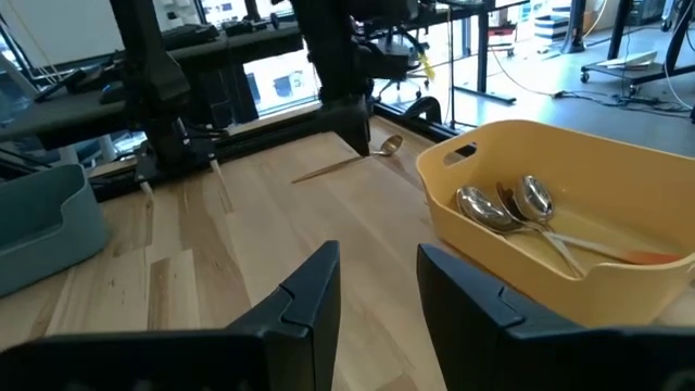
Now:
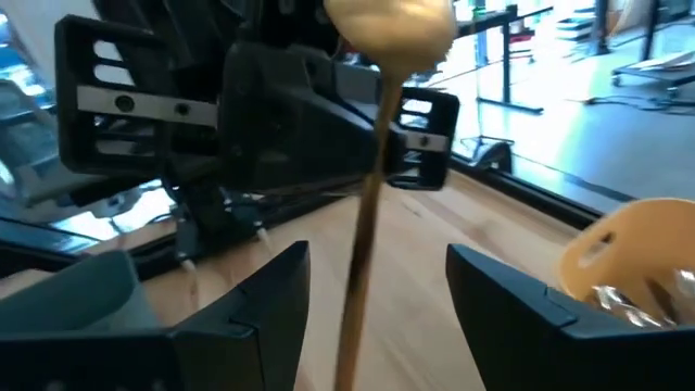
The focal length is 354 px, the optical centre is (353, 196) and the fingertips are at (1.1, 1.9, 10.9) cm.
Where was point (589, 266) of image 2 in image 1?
[450, 169]
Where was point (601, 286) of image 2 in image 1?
[465, 187]
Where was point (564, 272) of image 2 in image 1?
[424, 168]
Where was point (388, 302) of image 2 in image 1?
[311, 211]
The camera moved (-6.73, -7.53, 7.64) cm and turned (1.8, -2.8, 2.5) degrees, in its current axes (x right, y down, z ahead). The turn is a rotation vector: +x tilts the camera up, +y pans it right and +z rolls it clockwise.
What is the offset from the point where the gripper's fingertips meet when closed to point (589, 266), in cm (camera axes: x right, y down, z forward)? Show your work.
In image 1: (450, 169)
Lens distortion: small
Corrected for the turn = (450, 169) rotated by (-1.8, 2.8, -2.5) degrees = (468, 175)
Shift in x = 468 - 589 = -121 px
Pixels from centre = 468 - 353 = 115 px
Depth = (focal length * move right - pixels from centre * move ahead) / shift = (354 * (-6.73) - 115 * 7.64) / (-121) = (-2382.42 - 878.6) / (-121) = -3261.02 / (-121) = 27.0 cm
Right of the camera: about 18.3 cm
Down from the camera: about 5.4 cm
From the fingertips = (right, down, depth) - fingertips = (18.3, 5.4, 27.0) - (1.1, 1.9, 10.9) = (17.2, 3.5, 16.1) cm
Would the fingertips close on that exact spot? no
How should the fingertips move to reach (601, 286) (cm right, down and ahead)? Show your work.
In image 1: (465, 187)
Lens distortion: small
Corrected for the turn = (465, 187) rotated by (-1.8, 2.8, -2.5) degrees = (484, 193)
Shift in x = 484 - 601 = -117 px
Pixels from centre = 484 - 353 = 131 px
Depth = (focal length * move right - pixels from centre * move ahead) / shift = (354 * (-6.73) - 131 * 7.64) / (-117) = (-2382.42 - 1000.84) / (-117) = -3383.26 / (-117) = 28.9 cm
Right of the camera: about 20.5 cm
Down from the camera: about 7.5 cm
From the fingertips = (right, down, depth) - fingertips = (20.5, 7.5, 28.9) - (1.1, 1.9, 10.9) = (19.4, 5.6, 18.0) cm
Would the fingertips close on that exact spot? no
